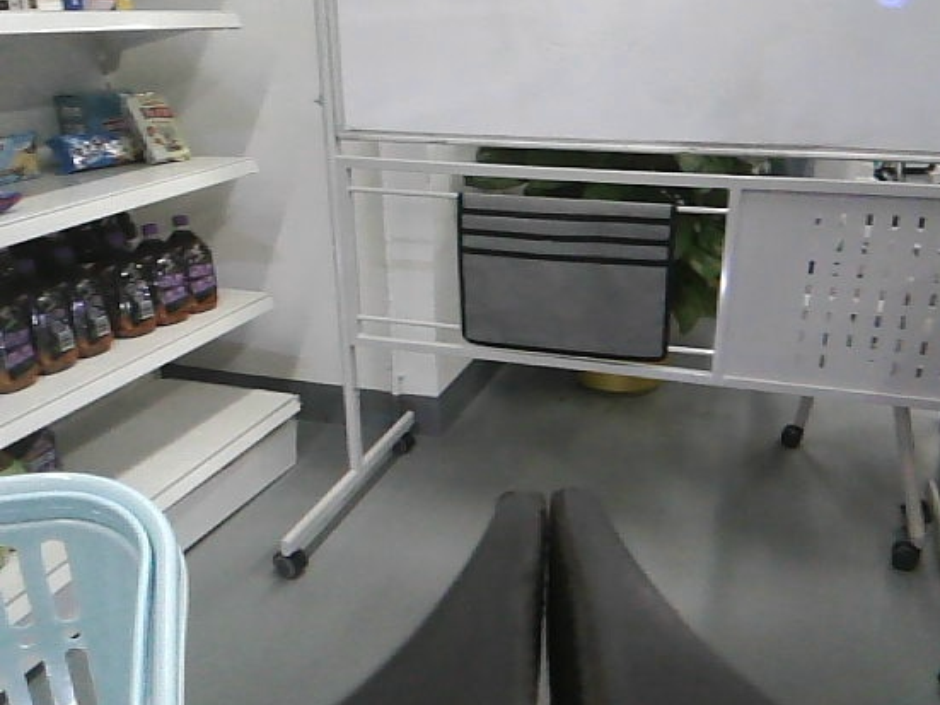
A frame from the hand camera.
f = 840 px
What horizontal-and-vertical displacement aligns the gripper with the basket seen at (86, 642) (millimetres)? Reply in plain English.
Slide 185 mm left and 169 mm down.
Forward gap along the gripper's axis between gripper tips and the basket seen at (86, 642) (millimetres)? Reply in plain English.
Something like 183 mm.
